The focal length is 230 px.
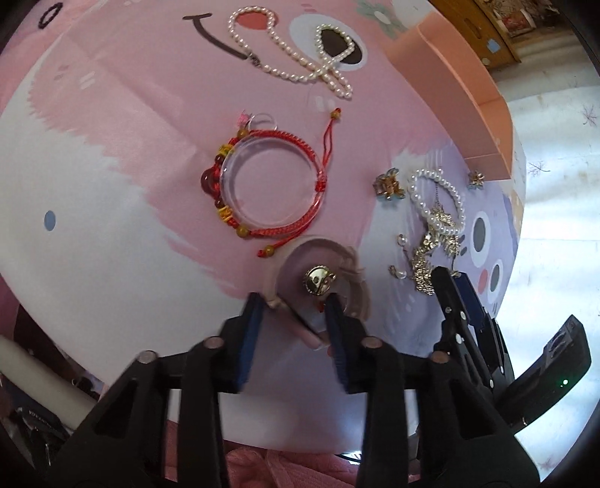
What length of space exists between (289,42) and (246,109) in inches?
2.74

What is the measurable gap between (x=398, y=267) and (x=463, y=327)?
69 millimetres

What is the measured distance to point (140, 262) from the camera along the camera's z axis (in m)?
0.10

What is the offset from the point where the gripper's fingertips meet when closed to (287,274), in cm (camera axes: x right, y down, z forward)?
(-0.4, -1.2, 0.3)

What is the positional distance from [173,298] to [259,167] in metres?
0.09

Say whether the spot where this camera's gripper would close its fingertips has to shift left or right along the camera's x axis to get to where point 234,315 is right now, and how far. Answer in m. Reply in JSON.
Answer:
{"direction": "left", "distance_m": 0.034}

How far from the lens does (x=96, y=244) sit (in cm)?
9.5

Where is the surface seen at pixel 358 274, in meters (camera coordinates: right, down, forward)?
(0.039, 0.023, 0.134)

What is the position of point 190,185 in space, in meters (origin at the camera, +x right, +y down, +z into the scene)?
(-0.055, -0.027, 0.113)

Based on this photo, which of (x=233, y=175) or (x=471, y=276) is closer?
(x=233, y=175)

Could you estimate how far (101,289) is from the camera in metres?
0.10

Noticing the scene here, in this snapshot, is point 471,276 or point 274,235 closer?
point 274,235

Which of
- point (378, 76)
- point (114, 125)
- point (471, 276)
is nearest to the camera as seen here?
point (114, 125)

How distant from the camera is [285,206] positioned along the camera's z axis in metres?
0.13

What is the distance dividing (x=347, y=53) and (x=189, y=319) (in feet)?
0.71

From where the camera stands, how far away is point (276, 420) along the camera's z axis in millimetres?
138

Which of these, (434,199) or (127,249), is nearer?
(127,249)

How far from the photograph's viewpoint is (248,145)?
121 mm

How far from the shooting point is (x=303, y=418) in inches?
5.77

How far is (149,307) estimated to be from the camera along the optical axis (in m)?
0.11

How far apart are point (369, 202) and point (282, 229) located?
0.210 ft

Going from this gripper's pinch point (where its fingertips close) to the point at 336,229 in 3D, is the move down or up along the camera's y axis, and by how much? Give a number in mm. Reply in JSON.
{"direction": "up", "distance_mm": 39}

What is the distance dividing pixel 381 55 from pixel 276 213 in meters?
0.17

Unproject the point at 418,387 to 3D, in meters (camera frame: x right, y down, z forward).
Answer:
(0.046, 0.057, 0.063)

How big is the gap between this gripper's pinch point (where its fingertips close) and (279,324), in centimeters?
2.2

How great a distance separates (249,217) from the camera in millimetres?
124

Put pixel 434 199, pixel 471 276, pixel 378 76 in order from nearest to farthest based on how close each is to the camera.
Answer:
pixel 378 76 < pixel 434 199 < pixel 471 276
